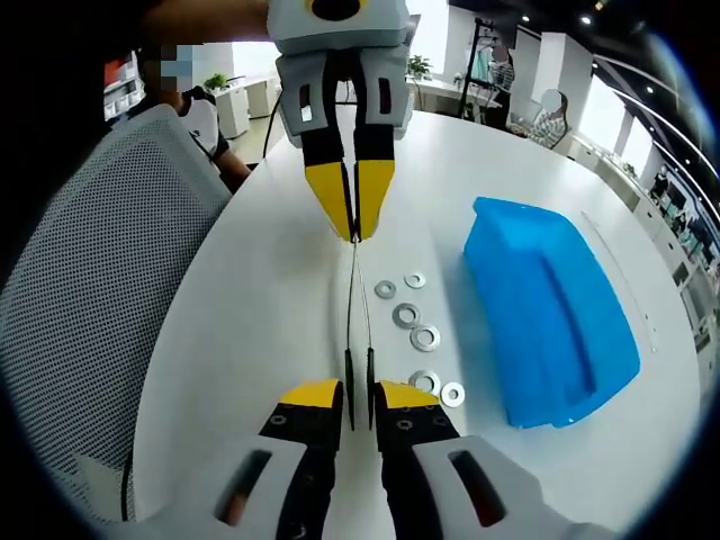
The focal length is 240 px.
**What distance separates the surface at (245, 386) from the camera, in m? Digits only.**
0.121

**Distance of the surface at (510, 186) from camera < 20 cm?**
no

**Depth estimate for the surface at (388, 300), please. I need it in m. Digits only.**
0.166

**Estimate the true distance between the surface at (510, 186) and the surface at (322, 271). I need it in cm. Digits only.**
31.9

